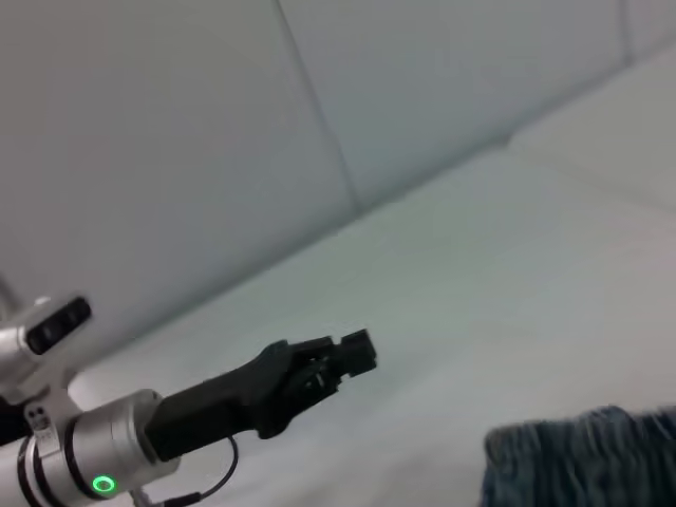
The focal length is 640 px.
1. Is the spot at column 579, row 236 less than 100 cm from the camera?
yes
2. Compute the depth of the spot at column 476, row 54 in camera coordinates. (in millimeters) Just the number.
773
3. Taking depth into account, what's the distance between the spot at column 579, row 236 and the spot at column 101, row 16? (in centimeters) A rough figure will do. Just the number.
49
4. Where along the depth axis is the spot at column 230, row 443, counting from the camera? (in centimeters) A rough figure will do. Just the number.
53
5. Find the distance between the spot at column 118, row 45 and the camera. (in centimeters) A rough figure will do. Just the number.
64
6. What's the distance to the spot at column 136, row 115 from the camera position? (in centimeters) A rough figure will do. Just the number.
68
